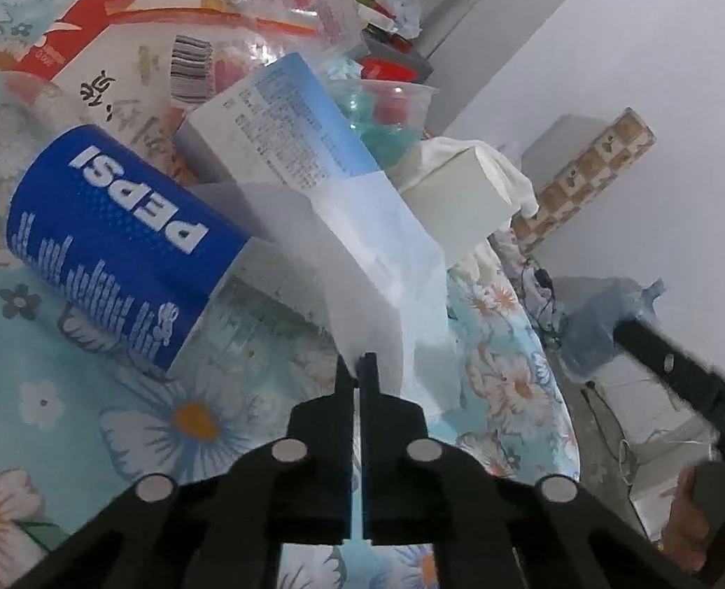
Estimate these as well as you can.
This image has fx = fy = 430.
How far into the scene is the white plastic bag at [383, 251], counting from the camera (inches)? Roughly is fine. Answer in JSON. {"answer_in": 8}
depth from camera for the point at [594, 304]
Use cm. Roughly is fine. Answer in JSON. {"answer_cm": 147}
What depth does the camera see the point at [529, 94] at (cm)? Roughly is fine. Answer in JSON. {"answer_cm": 144}
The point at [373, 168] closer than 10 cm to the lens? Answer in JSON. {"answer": false}
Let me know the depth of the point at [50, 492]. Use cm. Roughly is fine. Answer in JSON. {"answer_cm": 10}
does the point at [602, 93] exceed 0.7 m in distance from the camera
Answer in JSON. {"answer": true}
